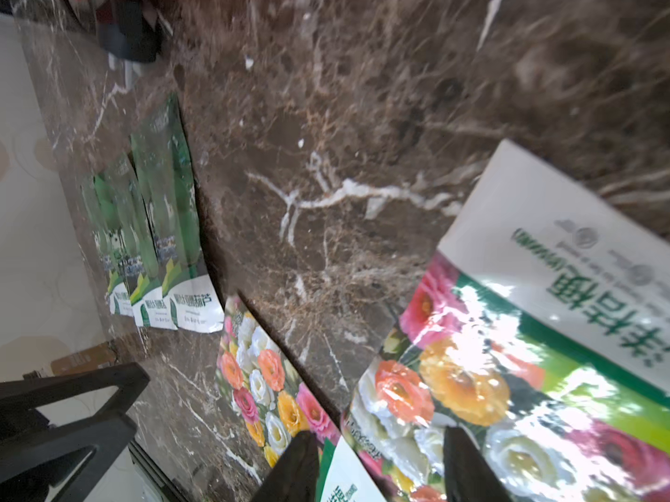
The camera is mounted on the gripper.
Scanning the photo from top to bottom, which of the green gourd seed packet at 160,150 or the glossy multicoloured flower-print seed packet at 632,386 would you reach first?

The green gourd seed packet

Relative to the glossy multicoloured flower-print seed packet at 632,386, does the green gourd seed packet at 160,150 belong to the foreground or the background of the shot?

The background

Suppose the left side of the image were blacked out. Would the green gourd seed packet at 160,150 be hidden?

Yes

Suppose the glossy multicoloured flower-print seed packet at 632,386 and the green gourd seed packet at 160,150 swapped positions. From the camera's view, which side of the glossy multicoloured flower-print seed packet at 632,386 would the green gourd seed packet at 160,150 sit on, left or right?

Right

